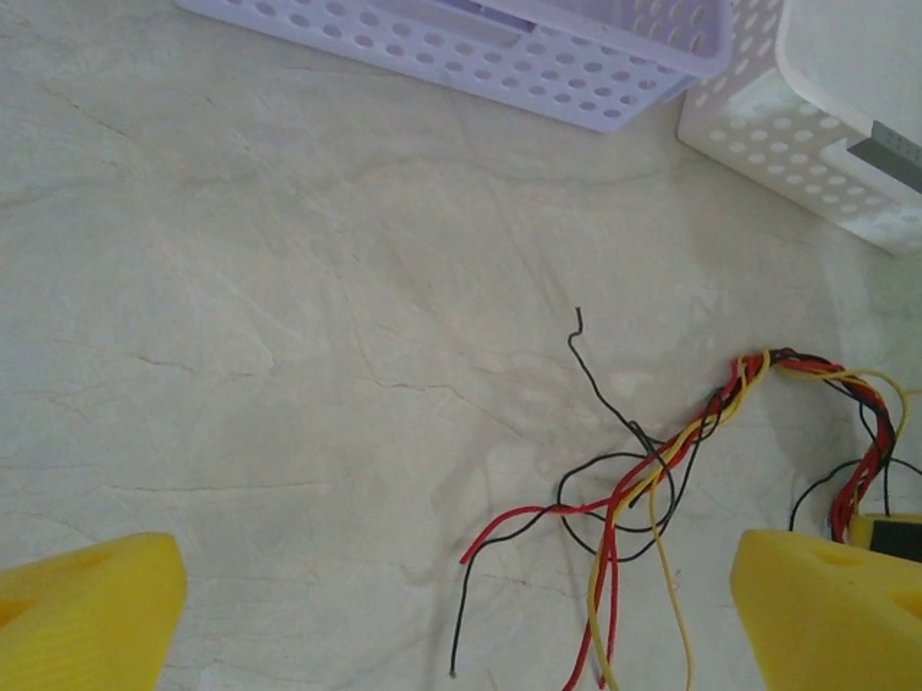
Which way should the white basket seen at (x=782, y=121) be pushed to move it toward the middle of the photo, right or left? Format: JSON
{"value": "left"}
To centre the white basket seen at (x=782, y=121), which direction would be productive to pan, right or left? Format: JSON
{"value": "right"}
